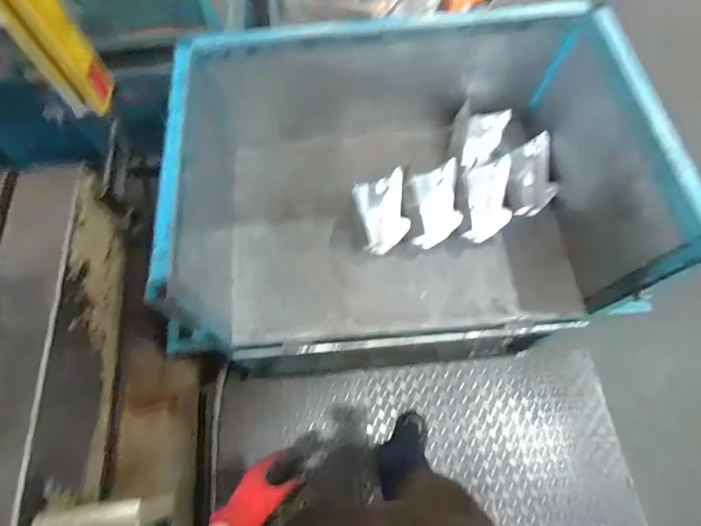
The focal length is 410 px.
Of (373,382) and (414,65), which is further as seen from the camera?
(373,382)

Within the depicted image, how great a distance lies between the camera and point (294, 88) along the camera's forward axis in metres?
1.07

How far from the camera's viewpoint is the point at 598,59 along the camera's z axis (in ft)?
2.98

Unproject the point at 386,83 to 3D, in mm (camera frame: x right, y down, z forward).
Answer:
(100, -504, 1129)

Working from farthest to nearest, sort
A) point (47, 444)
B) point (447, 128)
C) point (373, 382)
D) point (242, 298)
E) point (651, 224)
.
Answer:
point (373, 382) → point (447, 128) → point (242, 298) → point (651, 224) → point (47, 444)

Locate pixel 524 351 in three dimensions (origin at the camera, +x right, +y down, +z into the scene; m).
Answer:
(0.563, 0.285, 1.367)

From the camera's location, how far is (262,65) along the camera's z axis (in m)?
1.00

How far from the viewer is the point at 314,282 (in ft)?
3.65

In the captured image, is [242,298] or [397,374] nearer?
[242,298]

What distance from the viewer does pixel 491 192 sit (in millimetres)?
1100

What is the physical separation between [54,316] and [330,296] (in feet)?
2.08

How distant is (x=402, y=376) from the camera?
1.33 m

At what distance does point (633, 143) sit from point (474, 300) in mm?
488

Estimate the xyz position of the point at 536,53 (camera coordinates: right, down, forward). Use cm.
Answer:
(47.5, -53.8, 104.9)

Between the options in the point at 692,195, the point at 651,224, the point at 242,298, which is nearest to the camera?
the point at 692,195

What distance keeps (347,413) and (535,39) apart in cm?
116.9

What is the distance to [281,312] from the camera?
3.499 feet

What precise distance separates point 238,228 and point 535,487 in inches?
44.31

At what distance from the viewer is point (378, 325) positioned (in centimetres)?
107.1

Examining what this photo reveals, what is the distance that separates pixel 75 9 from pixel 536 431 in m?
1.95

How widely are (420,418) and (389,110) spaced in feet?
3.01

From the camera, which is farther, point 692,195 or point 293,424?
point 293,424

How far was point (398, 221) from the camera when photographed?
111.1cm
